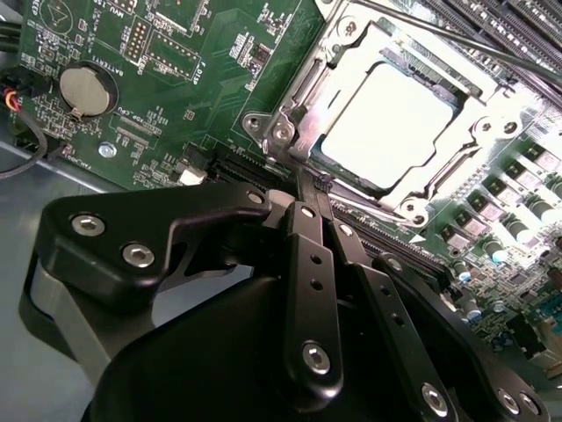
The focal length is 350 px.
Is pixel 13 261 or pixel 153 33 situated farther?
pixel 13 261

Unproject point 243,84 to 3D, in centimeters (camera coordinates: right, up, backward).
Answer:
(-1.5, 5.1, -14.2)

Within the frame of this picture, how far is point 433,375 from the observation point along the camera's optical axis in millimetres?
71

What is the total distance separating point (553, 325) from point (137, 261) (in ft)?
0.78

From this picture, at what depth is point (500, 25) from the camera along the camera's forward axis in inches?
4.91

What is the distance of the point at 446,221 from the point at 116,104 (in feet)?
0.54

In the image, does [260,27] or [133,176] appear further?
[133,176]

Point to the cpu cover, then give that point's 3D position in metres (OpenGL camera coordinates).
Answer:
[299,105], at (0.008, 0.042, -0.140)

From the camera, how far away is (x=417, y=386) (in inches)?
2.59

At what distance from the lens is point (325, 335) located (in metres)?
0.07

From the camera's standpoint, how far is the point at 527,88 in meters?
0.14

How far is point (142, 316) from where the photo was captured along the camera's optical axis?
7.0cm

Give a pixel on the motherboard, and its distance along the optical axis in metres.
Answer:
[176, 88], 0.144 metres

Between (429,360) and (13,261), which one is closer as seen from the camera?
(429,360)

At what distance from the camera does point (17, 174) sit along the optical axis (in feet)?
0.48

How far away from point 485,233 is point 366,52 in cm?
11.3

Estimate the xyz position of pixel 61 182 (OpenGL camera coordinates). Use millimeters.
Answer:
(-100, 12, -157)

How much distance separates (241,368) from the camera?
0.06 metres

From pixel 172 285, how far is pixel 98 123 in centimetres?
10.0
